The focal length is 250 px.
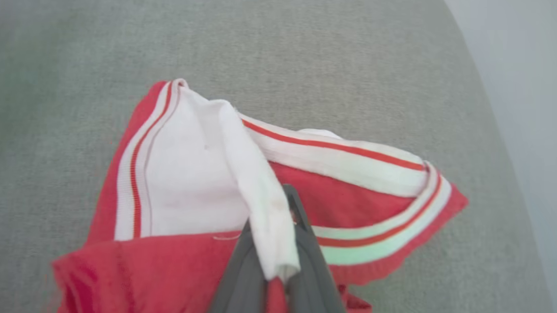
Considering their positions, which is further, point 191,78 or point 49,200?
point 191,78

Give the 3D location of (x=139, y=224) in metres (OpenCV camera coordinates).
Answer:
(-0.064, 0.031, 0.115)

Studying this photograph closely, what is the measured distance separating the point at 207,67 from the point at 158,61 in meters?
0.04

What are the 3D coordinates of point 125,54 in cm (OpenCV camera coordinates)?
(-11.1, -7.4, 17.8)

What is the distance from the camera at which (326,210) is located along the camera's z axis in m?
0.12

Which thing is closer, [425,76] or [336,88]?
[336,88]

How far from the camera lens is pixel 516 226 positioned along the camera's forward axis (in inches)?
8.67

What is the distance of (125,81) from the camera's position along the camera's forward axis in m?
0.17

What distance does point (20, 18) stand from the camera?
0.18 meters

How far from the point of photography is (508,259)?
20.4 cm

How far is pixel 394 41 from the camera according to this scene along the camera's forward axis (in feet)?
0.83

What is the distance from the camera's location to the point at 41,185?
0.14 meters

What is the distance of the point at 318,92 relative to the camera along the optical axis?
20.0 centimetres

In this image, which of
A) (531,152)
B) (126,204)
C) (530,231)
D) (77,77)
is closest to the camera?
(126,204)

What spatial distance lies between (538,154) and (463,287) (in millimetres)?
268

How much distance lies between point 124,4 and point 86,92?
0.276ft

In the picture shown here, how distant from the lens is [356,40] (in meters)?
0.24

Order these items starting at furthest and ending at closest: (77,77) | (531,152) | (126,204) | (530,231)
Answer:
1. (531,152)
2. (530,231)
3. (77,77)
4. (126,204)

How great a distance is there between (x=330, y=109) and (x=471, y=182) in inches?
5.45

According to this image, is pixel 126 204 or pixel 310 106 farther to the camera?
pixel 310 106

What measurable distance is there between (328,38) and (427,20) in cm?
15.7

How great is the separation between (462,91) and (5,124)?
1.265 ft

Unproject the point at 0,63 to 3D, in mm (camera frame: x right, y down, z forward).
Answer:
(-198, -66, 166)
